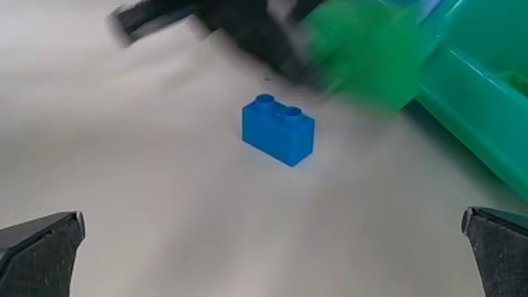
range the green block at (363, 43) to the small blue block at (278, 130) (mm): 59
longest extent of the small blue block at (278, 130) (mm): 35
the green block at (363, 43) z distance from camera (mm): 196
